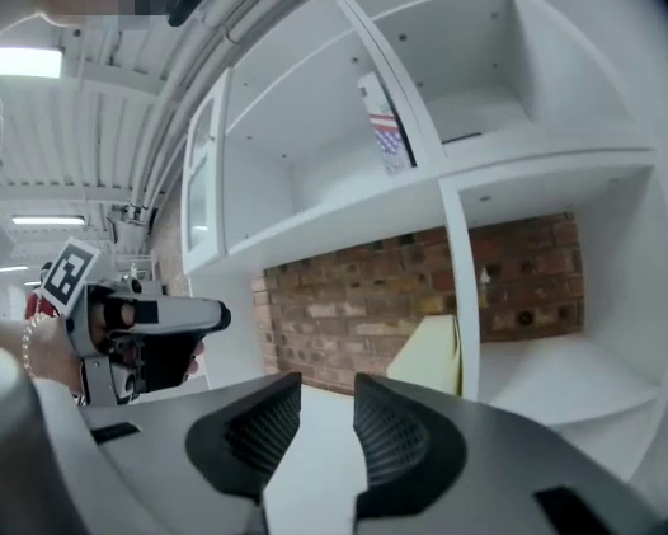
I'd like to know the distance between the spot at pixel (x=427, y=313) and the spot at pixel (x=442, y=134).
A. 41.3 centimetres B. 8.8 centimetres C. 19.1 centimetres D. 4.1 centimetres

A

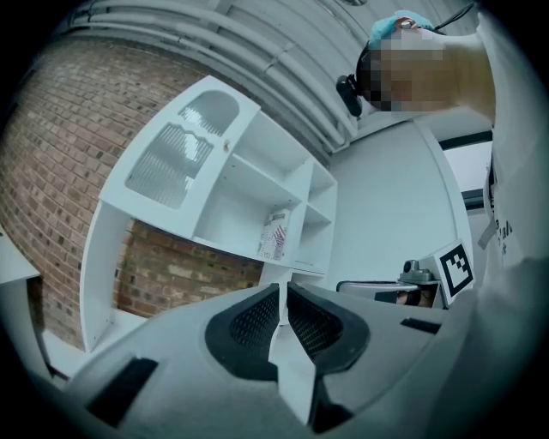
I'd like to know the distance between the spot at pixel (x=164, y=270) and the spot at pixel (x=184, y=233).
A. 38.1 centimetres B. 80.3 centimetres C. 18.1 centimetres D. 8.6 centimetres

A

